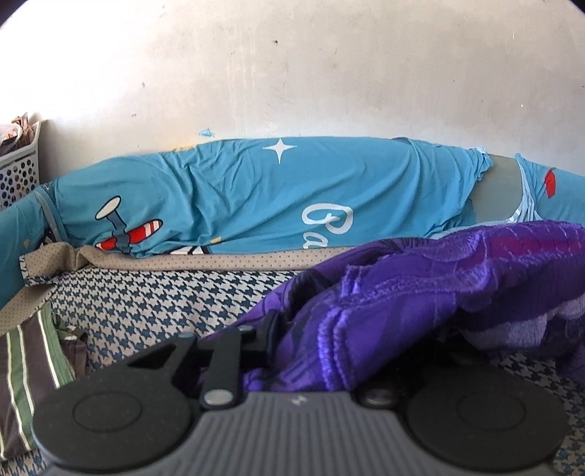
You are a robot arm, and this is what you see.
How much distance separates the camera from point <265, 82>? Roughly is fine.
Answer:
16 in
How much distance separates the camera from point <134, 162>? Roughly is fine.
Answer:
16 in
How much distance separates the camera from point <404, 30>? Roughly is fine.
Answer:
13 in
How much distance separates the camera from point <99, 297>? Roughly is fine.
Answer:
13 in
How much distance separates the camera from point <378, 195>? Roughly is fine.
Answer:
15 in
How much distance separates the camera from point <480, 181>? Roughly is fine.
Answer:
15 in
